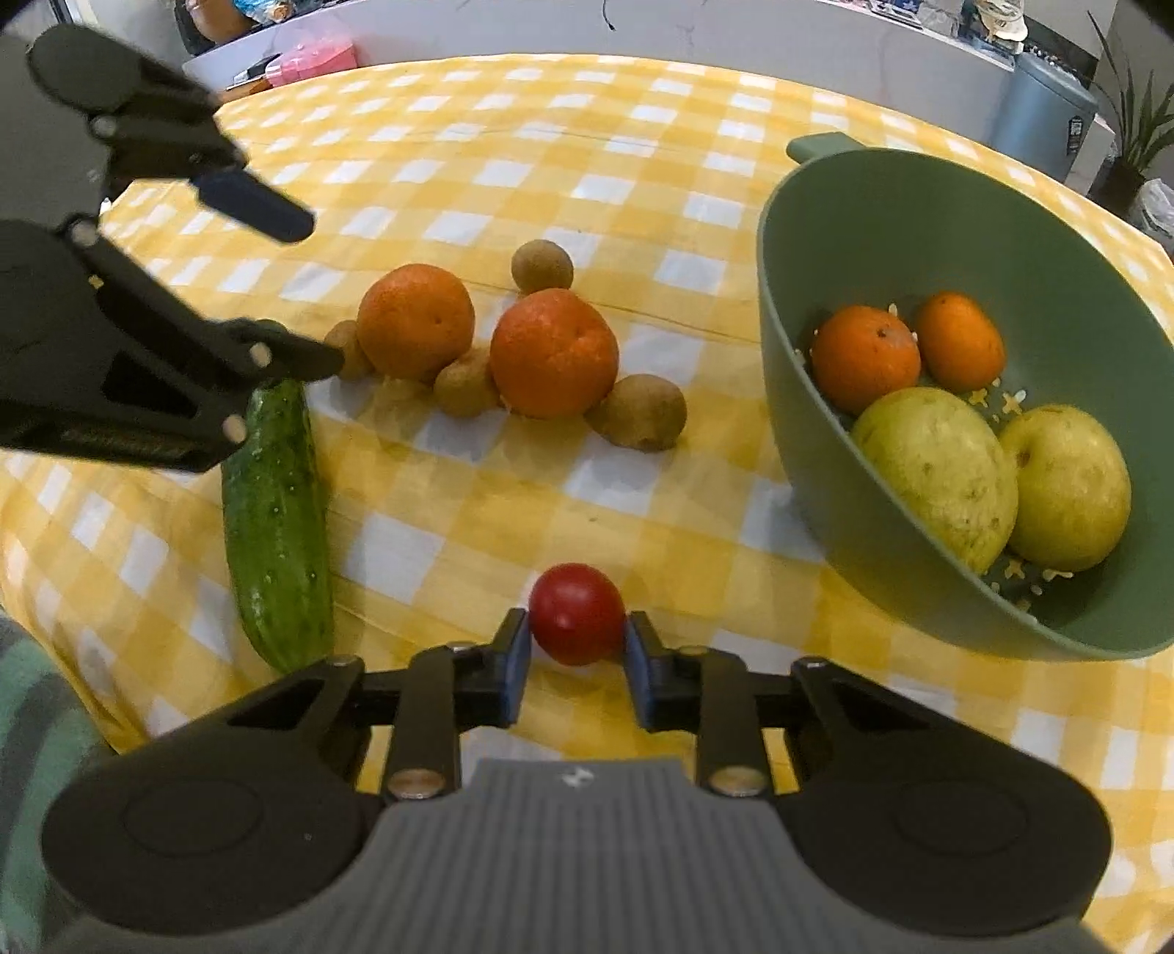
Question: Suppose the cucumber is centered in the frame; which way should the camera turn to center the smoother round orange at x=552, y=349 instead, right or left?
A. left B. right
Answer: B. right

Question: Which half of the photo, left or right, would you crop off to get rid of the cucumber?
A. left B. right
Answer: A. left

